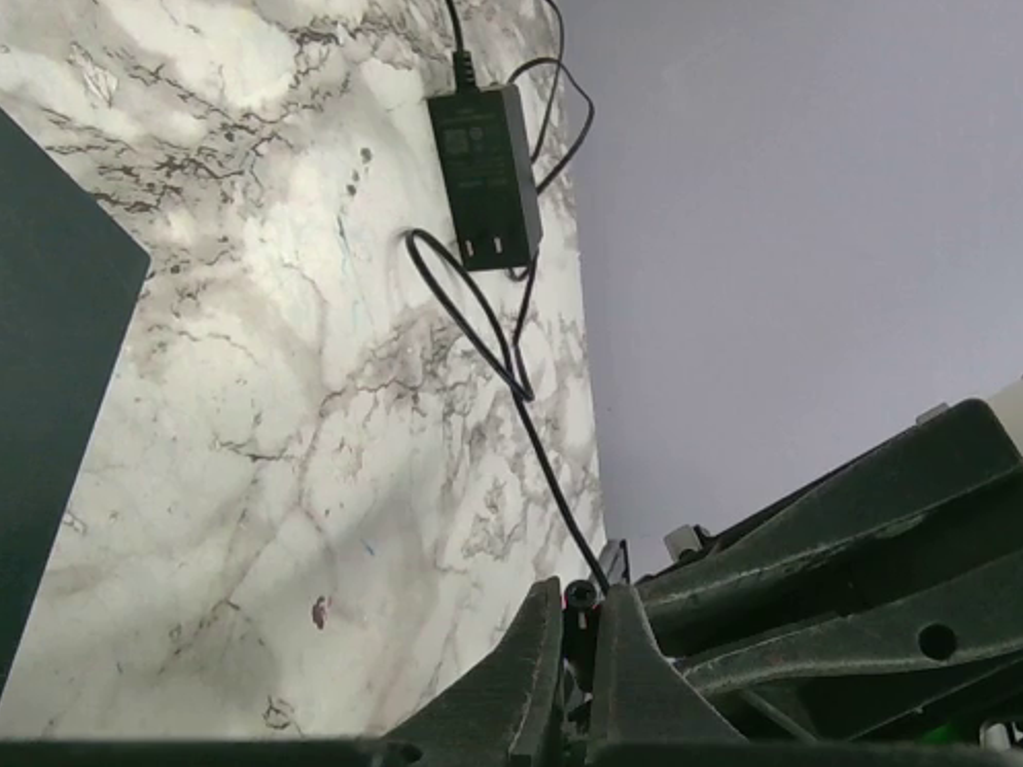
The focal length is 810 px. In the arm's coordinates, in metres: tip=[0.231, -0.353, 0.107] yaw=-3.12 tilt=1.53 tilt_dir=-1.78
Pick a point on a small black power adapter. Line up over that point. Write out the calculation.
Small black power adapter: pixel (478, 124)
Going straight down, the gripper lands at: (130, 625)
Offset right in the picture ≈ 0.079 m
Offset up in the picture ≈ 0.239 m
Picture right, in the arm's axes = (cos(yaw), sin(yaw)) = (cos(-3.12), sin(-3.12)) = (-1.000, -0.022)
Picture up, in the arm's axes = (-sin(yaw), cos(yaw)) = (0.022, -1.000)
Move = offset right × picture right + offset up × picture up = 0.079 × (-1.000, -0.022) + 0.239 × (0.022, -1.000) = (-0.074, -0.241) m
Target = tip + move = (0.231, -0.353) + (-0.074, -0.241) = (0.157, -0.594) m
Distance to move = √((-0.074)² + (-0.241)²) = 0.252 m
Lined up already (within 0.02 m)? 0.252 ≥ 0.02, so no
